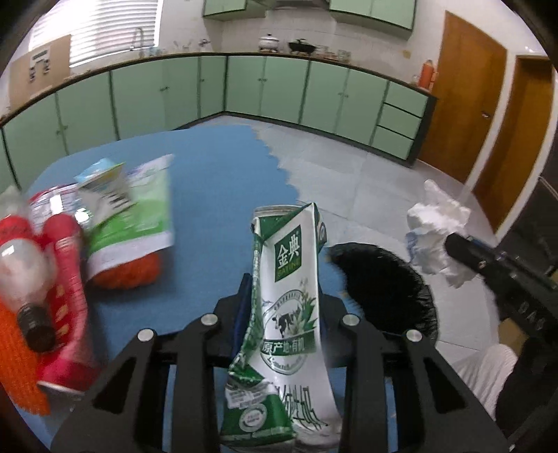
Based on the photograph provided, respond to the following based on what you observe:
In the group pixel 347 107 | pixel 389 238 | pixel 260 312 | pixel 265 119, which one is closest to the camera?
pixel 260 312

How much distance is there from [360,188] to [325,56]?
1.398 metres

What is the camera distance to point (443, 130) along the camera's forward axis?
5.661 feet

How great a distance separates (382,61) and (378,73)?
0.592m

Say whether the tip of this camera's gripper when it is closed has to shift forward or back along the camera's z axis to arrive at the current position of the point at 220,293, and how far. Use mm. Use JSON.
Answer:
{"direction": "forward", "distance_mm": 22}

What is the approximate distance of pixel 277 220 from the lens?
4.47 inches

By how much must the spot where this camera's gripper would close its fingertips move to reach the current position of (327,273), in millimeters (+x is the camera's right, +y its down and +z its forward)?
(40, 2, 44)

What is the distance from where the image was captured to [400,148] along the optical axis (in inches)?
66.05

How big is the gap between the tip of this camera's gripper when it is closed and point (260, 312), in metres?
0.044

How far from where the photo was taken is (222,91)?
1978 millimetres

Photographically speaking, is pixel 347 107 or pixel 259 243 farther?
pixel 347 107

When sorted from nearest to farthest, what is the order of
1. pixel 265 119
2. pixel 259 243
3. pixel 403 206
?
pixel 259 243 < pixel 403 206 < pixel 265 119

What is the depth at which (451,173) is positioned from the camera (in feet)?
6.420

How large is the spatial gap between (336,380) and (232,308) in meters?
0.093

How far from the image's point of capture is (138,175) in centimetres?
18.8

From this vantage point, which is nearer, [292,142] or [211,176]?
[211,176]

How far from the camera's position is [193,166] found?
10.99 inches

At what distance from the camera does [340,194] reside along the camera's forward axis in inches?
47.99

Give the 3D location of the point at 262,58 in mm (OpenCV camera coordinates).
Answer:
(-181, -1702, 1640)

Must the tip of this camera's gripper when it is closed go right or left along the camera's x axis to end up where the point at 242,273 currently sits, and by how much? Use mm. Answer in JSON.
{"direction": "left", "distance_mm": 30}

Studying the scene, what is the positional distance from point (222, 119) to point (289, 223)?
7.750 feet

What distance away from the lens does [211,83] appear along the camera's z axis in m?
1.779

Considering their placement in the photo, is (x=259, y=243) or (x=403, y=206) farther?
(x=403, y=206)

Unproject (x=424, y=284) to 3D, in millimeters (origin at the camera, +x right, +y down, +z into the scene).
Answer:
(356, 137, 431)

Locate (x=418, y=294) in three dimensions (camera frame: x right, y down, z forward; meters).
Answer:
(0.334, 0.158, 0.424)

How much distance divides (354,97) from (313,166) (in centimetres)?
87.7

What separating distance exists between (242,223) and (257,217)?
8.9 cm
